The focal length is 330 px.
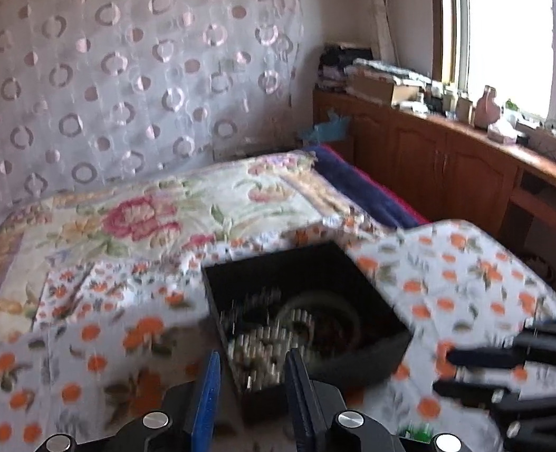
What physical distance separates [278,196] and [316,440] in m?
1.068

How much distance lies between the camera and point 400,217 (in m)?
1.003

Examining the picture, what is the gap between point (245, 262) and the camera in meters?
0.276

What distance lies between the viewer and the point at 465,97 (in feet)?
4.667

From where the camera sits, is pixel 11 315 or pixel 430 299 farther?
pixel 11 315

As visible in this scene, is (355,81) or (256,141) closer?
(355,81)

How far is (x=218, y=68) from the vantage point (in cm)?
182.8

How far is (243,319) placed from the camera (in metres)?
0.272

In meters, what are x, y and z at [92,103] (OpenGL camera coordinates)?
(-1.044, 0.760, -1.571)

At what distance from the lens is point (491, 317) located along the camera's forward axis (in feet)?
0.932

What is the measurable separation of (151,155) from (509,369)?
2.044m

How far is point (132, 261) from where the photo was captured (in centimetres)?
81.3

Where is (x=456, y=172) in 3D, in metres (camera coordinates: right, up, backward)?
(0.817, 0.274, -1.328)

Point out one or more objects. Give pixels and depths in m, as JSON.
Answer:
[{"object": "floral quilt", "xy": [170, 214], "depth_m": 1.022}, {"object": "wooden cabinet", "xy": [454, 156], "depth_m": 1.315}]

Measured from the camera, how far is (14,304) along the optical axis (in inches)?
22.81

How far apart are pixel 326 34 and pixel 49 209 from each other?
2010mm

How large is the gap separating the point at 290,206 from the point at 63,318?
0.744 m

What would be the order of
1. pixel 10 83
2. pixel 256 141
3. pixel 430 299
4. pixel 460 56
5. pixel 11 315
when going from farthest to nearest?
1. pixel 256 141
2. pixel 460 56
3. pixel 10 83
4. pixel 11 315
5. pixel 430 299
